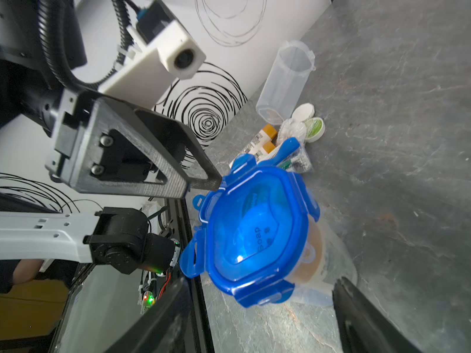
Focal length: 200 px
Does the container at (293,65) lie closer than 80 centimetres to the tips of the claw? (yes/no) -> yes
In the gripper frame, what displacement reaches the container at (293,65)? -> right 6.5 centimetres / up 9.6 centimetres / forward 41.1 centimetres
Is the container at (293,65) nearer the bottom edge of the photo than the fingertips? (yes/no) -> no
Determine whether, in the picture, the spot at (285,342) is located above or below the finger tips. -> below
